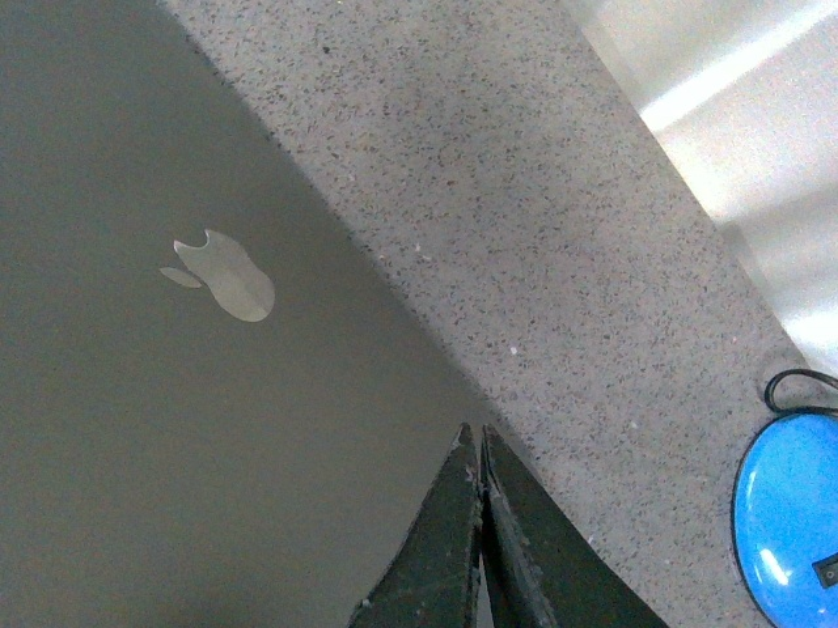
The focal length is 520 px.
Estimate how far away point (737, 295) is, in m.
0.334
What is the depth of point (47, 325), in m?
0.198
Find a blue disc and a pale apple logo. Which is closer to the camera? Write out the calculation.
Blue disc: at (792, 512), depth ≈ 29.5 cm
Pale apple logo: at (224, 275), depth ≈ 22.3 cm
Depths: 22.3 < 29.5
Closer to the camera: pale apple logo
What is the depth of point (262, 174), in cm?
23.8
